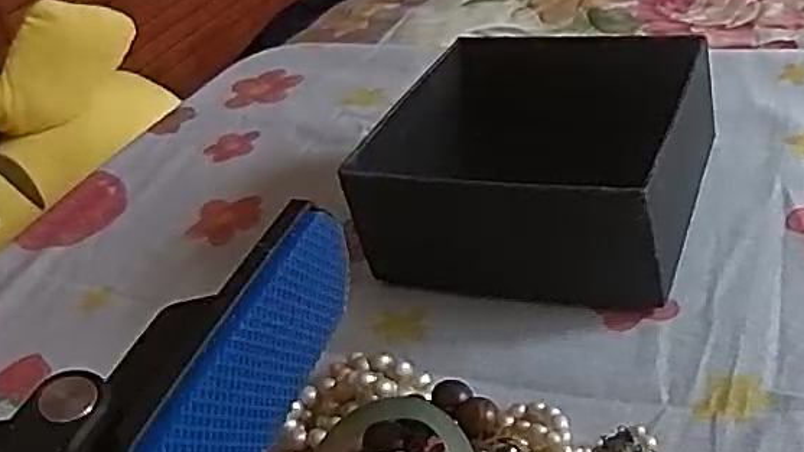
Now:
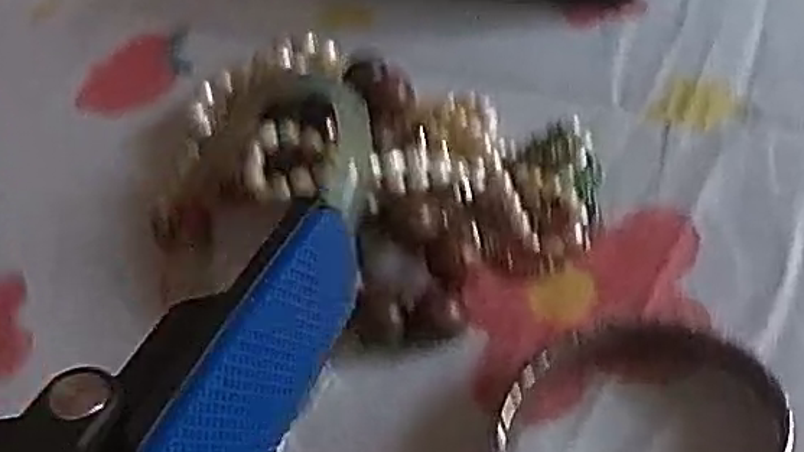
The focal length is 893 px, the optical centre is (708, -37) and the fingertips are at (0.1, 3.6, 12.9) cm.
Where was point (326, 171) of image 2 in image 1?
out of view
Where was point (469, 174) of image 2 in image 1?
out of view
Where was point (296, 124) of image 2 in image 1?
[405, 451]
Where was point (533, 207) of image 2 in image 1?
out of view
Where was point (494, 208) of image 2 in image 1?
out of view
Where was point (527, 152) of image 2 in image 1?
out of view
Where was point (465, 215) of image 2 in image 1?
out of view
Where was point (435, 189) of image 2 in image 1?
out of view
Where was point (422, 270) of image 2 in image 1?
out of view
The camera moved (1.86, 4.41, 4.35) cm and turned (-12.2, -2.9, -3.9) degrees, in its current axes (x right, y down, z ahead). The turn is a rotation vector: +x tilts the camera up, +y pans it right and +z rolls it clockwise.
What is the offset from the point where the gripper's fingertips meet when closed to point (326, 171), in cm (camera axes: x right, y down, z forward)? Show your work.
Same point in image 1: out of view, so can't triangulate
Depth ≈ 18.9 cm
Right of the camera ≈ -8.8 cm
Down from the camera ≈ 4.8 cm
Offset = (right, down, depth) - fingertips = (-8.8, 4.8, 18.9) - (0.1, 3.6, 12.9) = (-8.9, 1.2, 6.0) cm
Would the fingertips close on that exact spot? no
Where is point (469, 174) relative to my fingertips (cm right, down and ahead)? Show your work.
Same point in image 1: out of view, so can't triangulate
Depth ≈ 21.2 cm
Right of the camera ≈ -5.9 cm
Down from the camera ≈ 5.2 cm
Offset = (right, down, depth) - fingertips = (-5.9, 5.2, 21.2) - (0.1, 3.6, 12.9) = (-6.0, 1.6, 8.3) cm
Would the fingertips close on that exact spot? no
